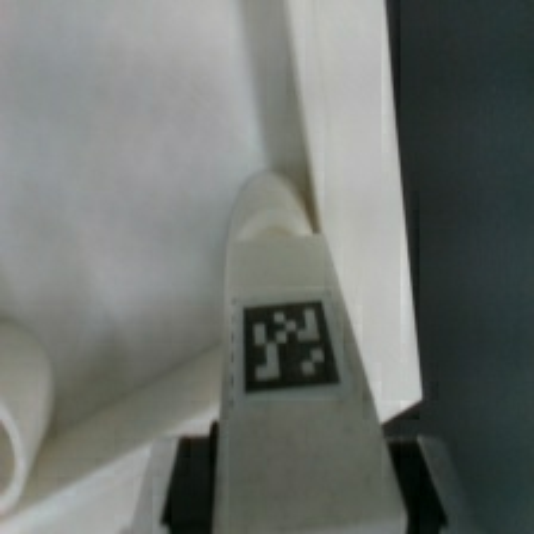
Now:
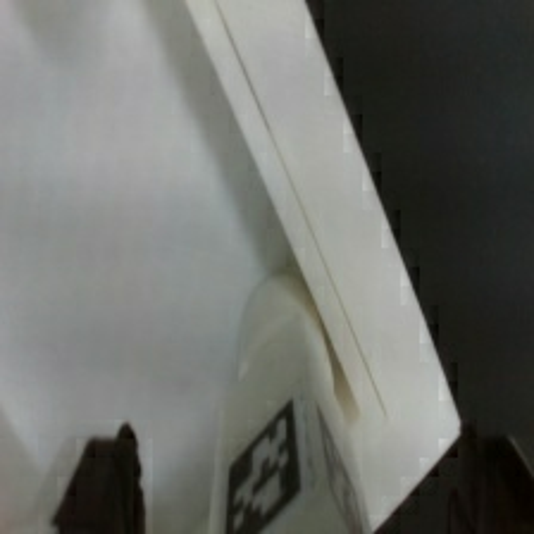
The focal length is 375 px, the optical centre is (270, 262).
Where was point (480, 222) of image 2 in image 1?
[467, 223]
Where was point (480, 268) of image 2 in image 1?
[459, 264]
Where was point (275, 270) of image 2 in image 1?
[276, 167]
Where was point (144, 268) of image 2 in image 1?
[145, 95]
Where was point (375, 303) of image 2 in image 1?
[373, 243]
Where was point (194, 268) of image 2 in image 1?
[197, 123]
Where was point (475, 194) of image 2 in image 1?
[468, 194]
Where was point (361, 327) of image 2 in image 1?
[356, 259]
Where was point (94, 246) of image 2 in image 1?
[95, 43]
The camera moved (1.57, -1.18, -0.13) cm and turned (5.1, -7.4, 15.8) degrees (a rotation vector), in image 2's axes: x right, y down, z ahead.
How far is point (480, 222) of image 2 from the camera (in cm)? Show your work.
Same point in image 1: (467, 223)
Lens distortion: small, but non-square pixels can throw off triangulation
Estimated depth ≈ 15.1 cm
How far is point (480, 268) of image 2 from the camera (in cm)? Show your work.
Same point in image 1: (459, 264)
Lens distortion: small
Corrected for the turn = (459, 264) rotated by (-5.1, 7.4, -15.8) degrees = (521, 236)
Shift in x = 521 - 480 = 41 px
Pixels from centre = 521 - 270 = 251 px
Depth = (focal length × move right - pixels from centre × move ahead) / shift = (375 × 1.57 - 251 × (-0.13)) / 41 = (588.75 - (-32.63)) / 41 = 621.38 / 41 = 15.2 cm
